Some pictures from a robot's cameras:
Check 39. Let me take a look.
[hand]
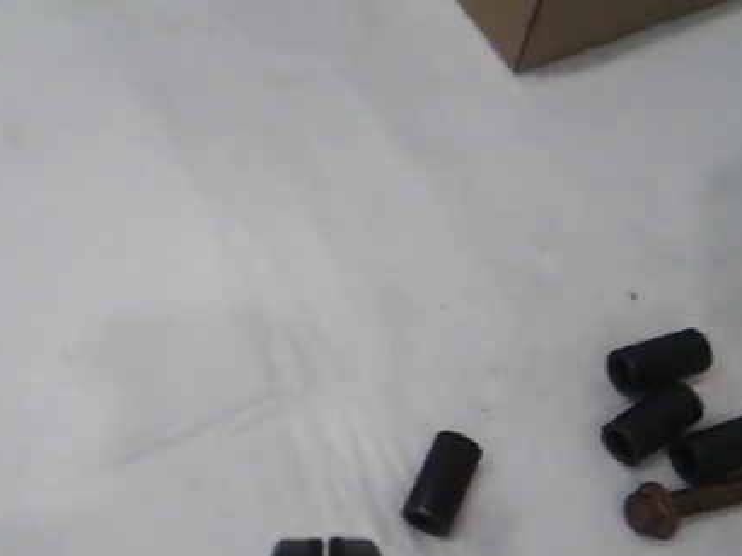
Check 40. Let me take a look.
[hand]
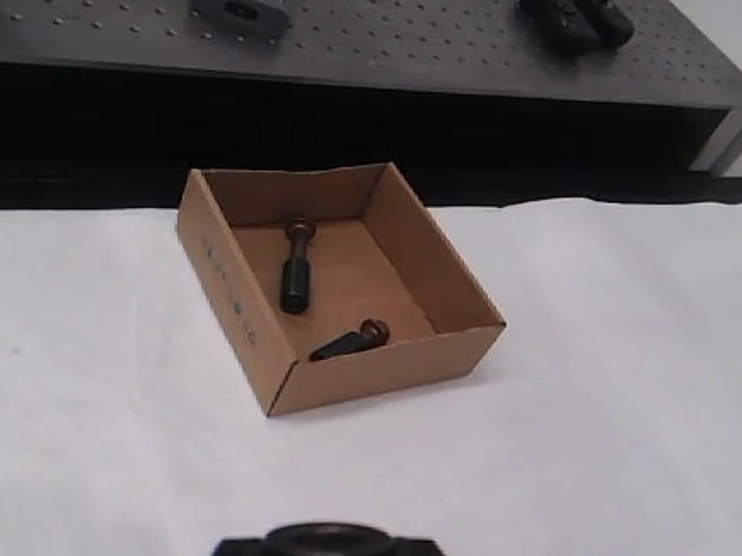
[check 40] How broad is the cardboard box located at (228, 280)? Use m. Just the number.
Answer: 0.158
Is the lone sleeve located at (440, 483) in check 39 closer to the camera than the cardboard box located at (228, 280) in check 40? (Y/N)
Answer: Y
